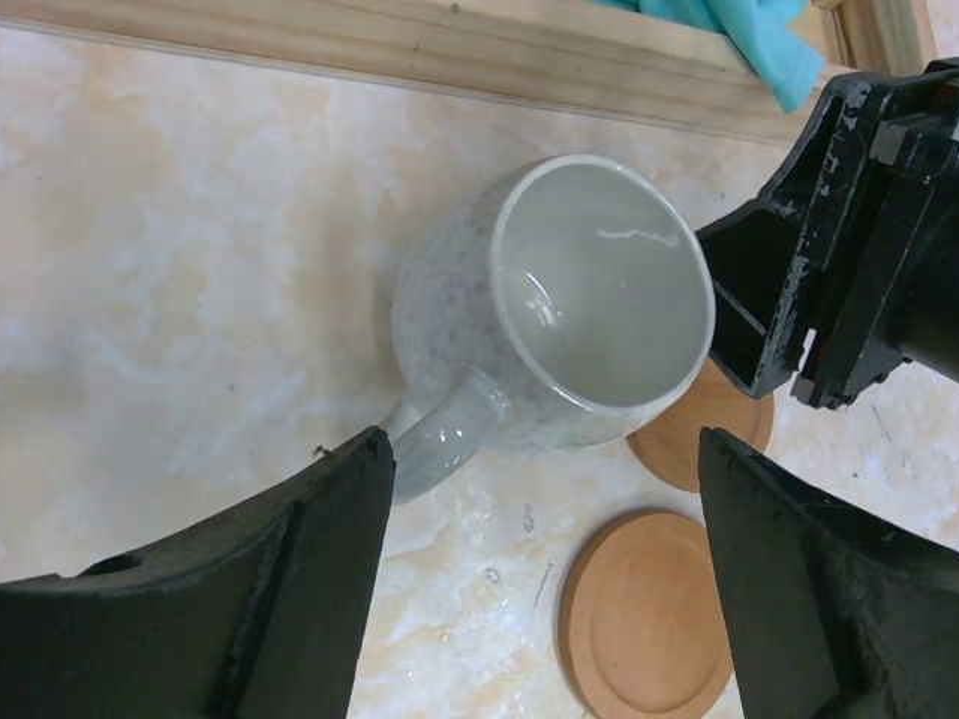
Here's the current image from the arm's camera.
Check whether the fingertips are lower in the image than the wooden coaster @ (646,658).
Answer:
No.
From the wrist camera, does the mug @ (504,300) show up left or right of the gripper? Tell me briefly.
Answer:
left
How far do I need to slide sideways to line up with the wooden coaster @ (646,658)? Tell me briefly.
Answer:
It's 4 cm right.
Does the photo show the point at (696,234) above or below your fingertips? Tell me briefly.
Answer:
In the photo, the point at (696,234) is above the fingertips.
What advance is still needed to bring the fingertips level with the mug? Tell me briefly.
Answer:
Something like 4 cm.
